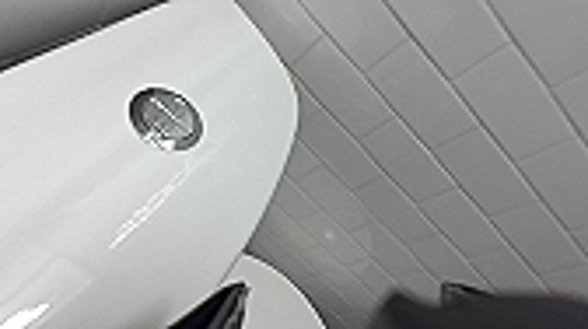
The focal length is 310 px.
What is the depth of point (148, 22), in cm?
29.0
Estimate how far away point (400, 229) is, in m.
0.58
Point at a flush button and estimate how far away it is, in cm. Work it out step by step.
Position in the image: (166, 117)
Edge pixels: (131, 119), (201, 119)
Size in pixels = 201 - 131 = 70 px
Actual size ~ 5.6 cm
Depth = focal length * actual size / size in pixels = 310 * 5.6 / 70 = 24.8 cm
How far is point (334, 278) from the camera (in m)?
0.75
